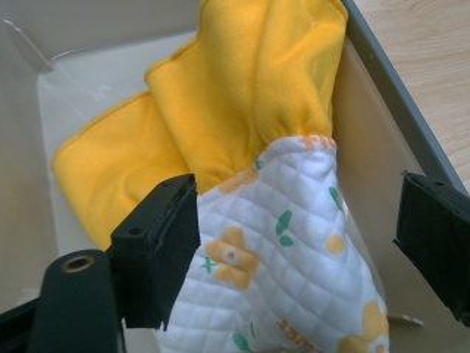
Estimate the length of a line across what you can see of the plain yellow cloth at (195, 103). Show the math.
Actual span ~ 16.7 cm
Endpoints: (56, 174), (343, 29)
Span in pixels = sqrt((343 - 56)**2 + (174 - 29)**2) = 322 px
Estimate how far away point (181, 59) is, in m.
0.167
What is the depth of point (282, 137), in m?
0.126
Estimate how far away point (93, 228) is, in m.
0.163
